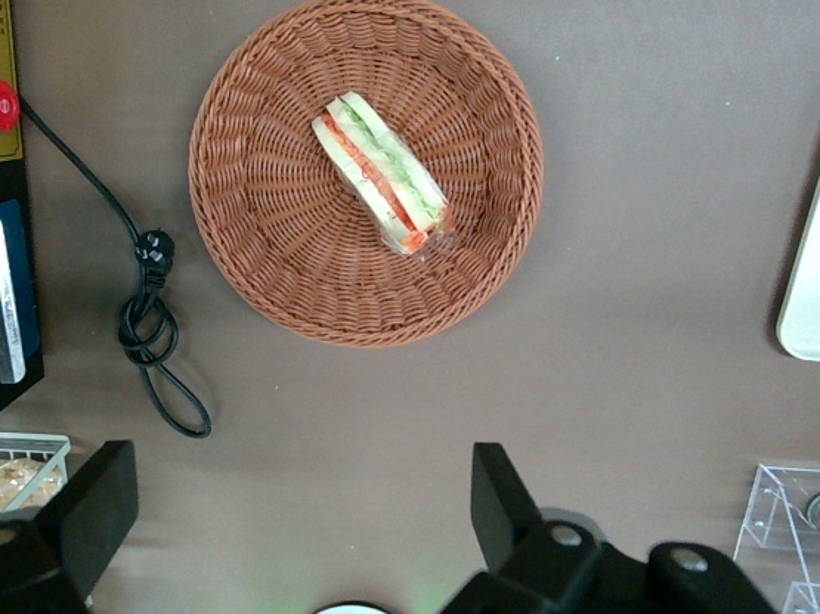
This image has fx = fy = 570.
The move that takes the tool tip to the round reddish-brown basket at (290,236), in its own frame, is 4 centimeters left, 2 centimeters up and 38 centimeters forward.
